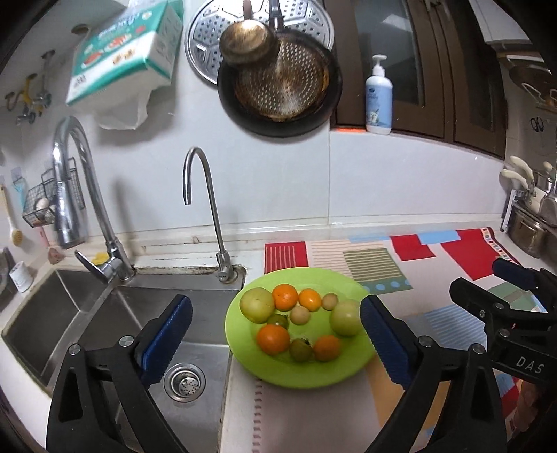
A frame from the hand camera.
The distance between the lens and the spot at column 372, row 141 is 15.2in.
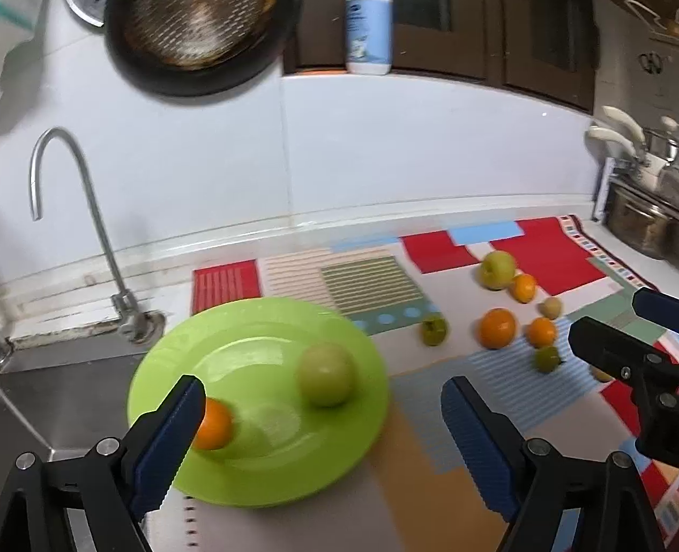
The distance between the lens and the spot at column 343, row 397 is 9.4in.
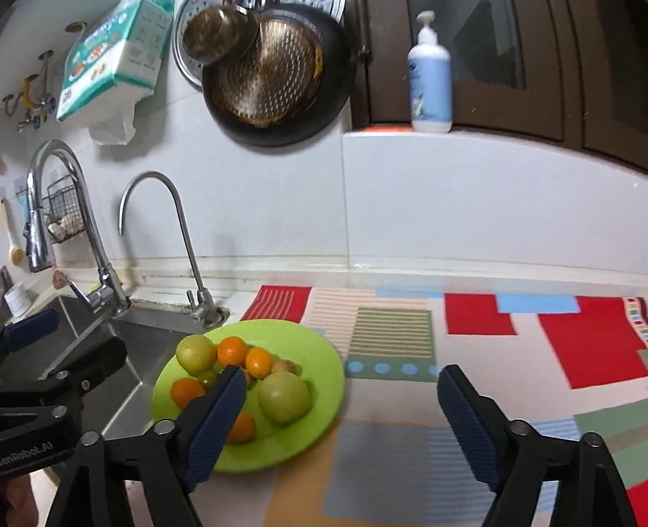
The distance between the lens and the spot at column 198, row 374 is 11.4in.
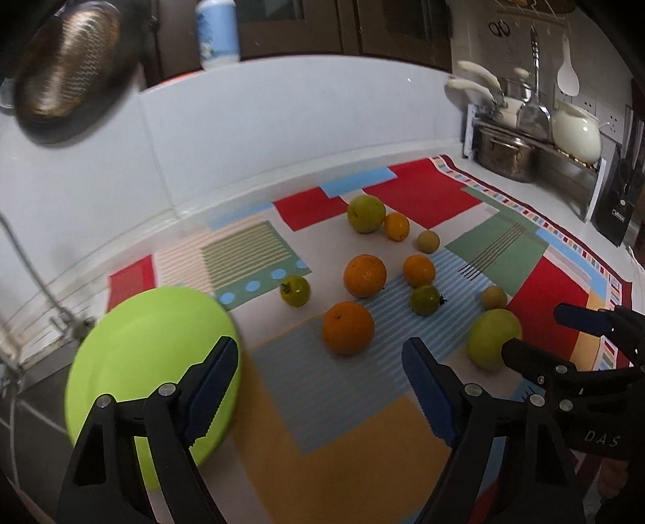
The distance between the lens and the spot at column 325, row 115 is 14.2in.
